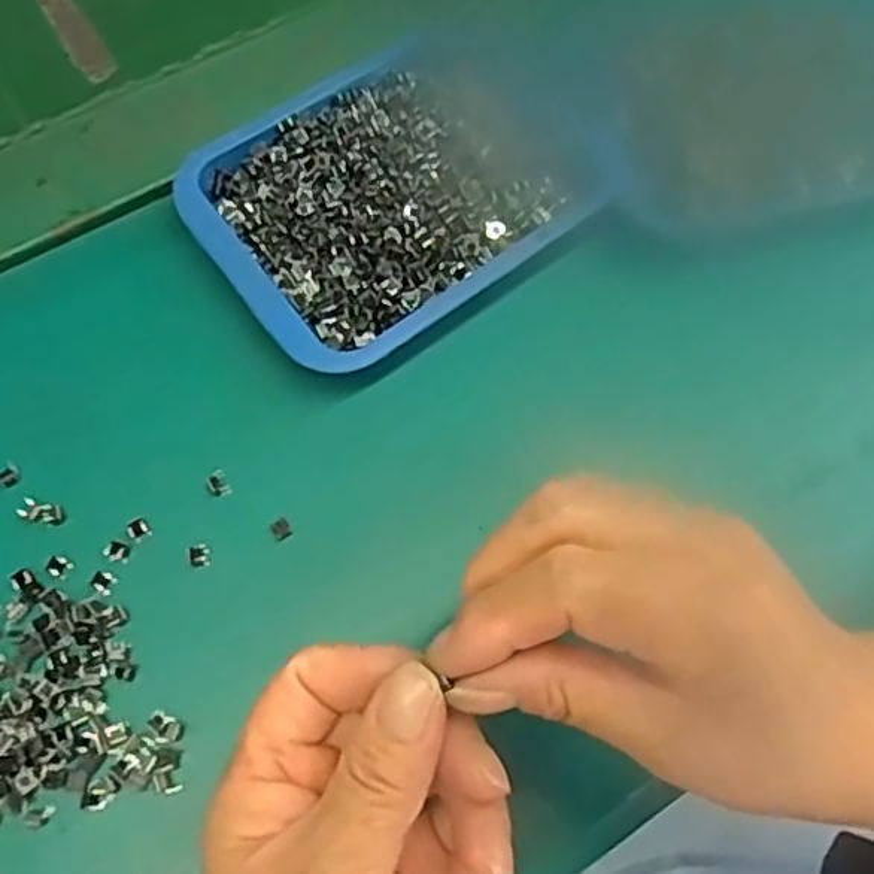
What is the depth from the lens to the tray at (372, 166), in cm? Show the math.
Opposite edges: (236, 290), (544, 84)
Real size across the line of sight ≈ 15.0 cm
Size in pixels = √((544 − 236)² + (290 − 84)²) = 371 px
Focal length ≈ 870 px
Distance = focal length × real size / size in pixels = 870 × 15.0 / 371 = 35.2 cm
